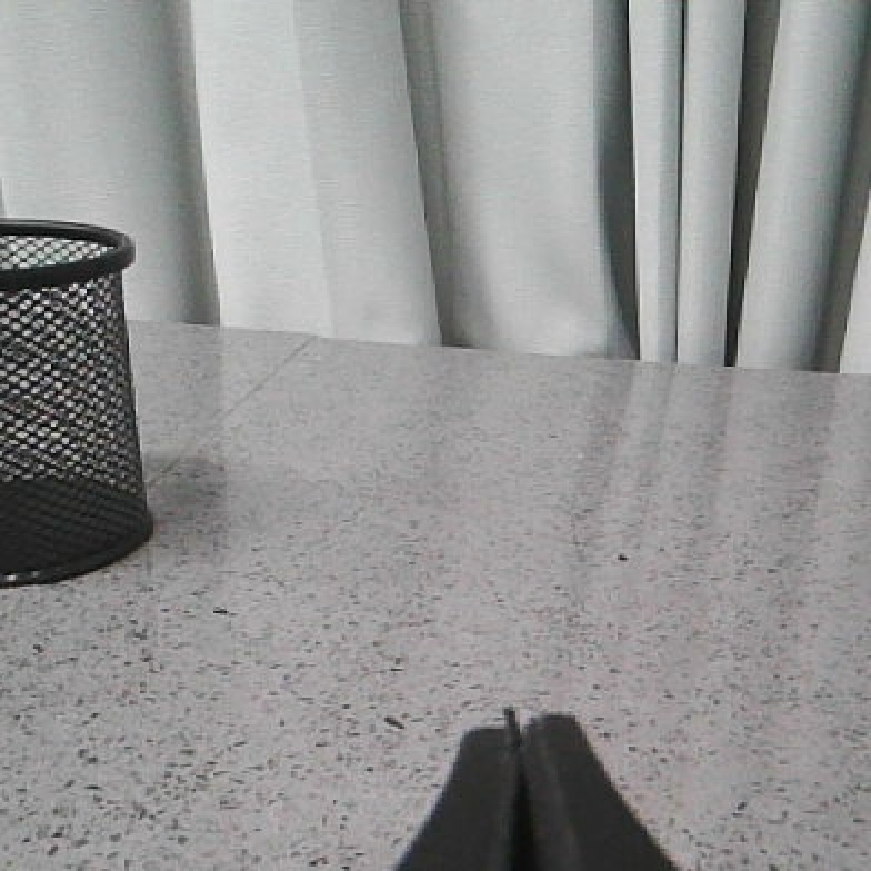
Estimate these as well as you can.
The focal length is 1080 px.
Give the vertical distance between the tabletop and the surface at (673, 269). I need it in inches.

1.9 inches.

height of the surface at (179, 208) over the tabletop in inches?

2.4 inches.

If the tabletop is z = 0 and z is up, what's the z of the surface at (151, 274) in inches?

0.9 inches.

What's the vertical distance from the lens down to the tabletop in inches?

6.5 inches.

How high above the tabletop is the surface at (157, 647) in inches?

0.0 inches.

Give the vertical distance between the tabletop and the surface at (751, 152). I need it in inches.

4.3 inches.

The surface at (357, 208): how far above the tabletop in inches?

2.8 inches.

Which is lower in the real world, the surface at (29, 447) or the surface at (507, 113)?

The surface at (29, 447).

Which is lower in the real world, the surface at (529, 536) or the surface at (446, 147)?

The surface at (529, 536).

